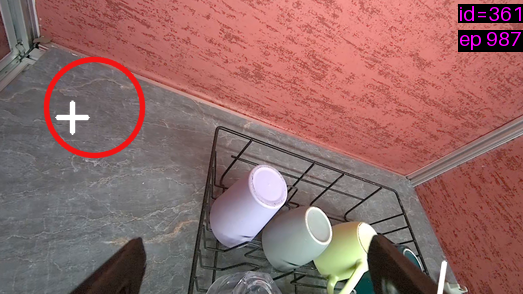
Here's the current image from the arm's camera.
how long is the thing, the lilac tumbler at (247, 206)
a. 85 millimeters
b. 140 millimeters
b.

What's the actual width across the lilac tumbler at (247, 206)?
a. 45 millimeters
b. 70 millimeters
b.

